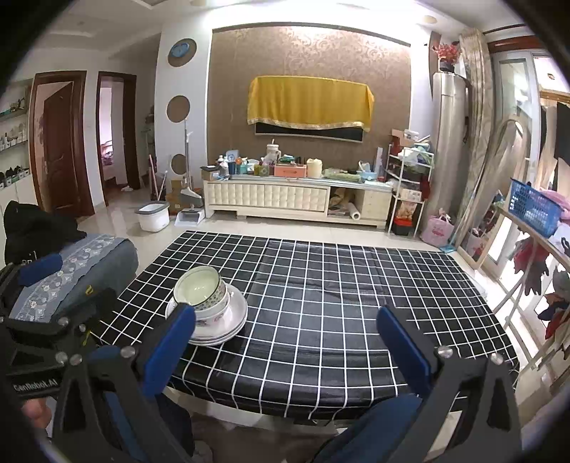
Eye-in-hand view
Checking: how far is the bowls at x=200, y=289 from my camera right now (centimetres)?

40.8 centimetres

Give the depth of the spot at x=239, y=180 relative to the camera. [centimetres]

183.1 centimetres

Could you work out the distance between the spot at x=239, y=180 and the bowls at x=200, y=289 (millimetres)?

1576 millimetres

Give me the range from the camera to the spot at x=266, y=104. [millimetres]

1740 millimetres

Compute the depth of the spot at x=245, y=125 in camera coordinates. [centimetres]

191.8 centimetres

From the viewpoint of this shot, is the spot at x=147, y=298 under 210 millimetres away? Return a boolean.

false

